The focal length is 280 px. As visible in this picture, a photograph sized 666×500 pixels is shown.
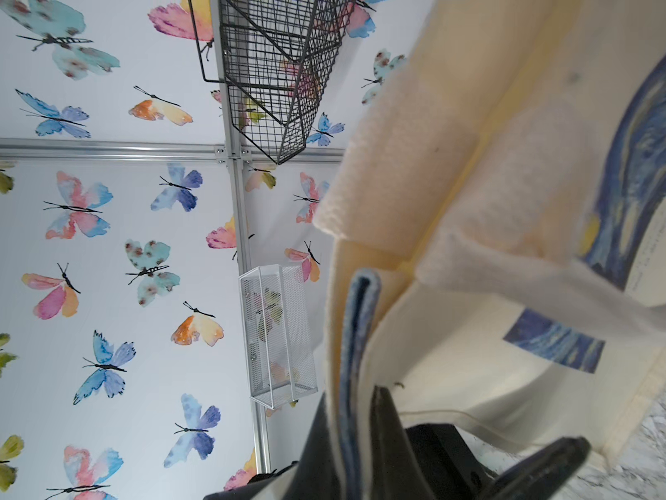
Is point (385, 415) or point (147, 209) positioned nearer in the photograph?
point (385, 415)

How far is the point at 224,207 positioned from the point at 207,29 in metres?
0.387

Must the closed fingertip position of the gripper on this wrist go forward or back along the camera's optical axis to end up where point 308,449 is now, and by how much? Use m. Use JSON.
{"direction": "back", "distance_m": 0.027}

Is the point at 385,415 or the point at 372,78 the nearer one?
the point at 385,415

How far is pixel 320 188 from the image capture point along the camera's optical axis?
83.6 cm

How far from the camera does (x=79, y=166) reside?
0.669 m

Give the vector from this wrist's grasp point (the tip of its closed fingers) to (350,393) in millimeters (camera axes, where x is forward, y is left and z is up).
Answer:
(-22, 1, 15)

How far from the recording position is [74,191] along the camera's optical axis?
662mm

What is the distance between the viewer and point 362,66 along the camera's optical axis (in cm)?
56.0

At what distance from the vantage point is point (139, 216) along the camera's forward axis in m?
0.695

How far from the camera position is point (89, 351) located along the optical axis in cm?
63.6

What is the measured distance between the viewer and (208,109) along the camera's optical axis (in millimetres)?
611

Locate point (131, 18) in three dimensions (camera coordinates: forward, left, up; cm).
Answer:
(41.6, 28.9, 31.0)

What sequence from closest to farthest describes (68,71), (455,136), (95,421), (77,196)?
(455,136), (68,71), (95,421), (77,196)

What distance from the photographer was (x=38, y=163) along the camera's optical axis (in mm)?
646

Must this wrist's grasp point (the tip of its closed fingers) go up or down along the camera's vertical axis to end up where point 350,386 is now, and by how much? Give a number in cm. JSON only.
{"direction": "up", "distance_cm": 1.7}

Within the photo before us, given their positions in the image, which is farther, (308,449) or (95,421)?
(95,421)

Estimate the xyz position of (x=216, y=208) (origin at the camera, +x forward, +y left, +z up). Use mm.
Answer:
(744, 300, 102)

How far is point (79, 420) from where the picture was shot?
2.014 ft

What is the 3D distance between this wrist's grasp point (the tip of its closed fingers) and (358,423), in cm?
2.5

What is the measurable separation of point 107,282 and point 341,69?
674 mm

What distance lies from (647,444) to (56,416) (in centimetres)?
96.9

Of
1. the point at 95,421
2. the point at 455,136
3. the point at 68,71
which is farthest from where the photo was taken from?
the point at 95,421

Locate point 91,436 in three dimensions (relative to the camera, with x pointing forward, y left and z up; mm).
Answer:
(615, 504, -364)

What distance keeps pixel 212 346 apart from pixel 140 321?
167 millimetres

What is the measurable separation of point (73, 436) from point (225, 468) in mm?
313

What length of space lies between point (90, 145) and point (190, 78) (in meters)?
0.313
